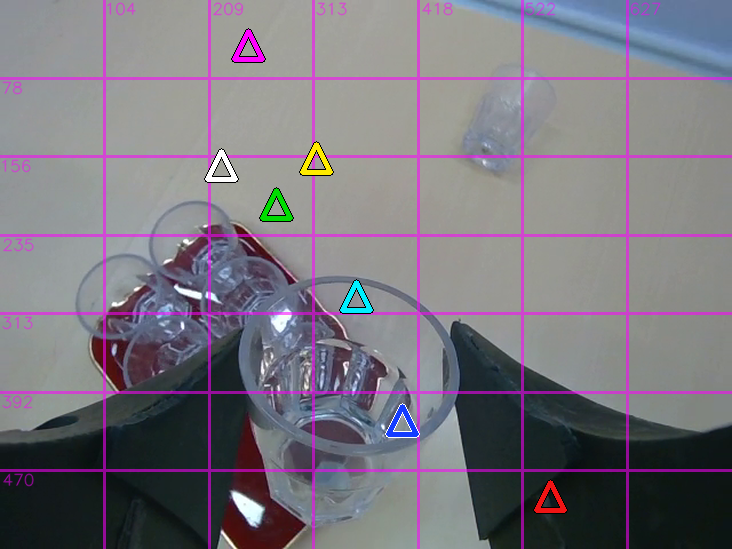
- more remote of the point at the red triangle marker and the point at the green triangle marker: point at the green triangle marker
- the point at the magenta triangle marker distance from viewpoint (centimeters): 48.0
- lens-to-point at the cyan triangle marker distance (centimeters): 15.6
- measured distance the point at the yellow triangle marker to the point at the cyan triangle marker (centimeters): 30.6
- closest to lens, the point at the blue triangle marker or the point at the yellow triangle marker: point at the blue triangle marker
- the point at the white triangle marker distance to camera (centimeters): 43.6
